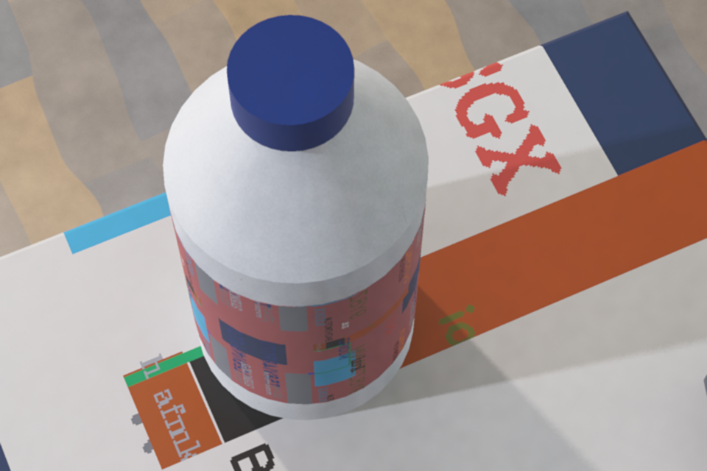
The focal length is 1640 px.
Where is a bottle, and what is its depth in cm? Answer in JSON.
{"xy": [299, 220], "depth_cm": 40.3}
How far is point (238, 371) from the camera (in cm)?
48.5
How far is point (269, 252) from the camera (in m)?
0.408
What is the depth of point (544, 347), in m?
0.518
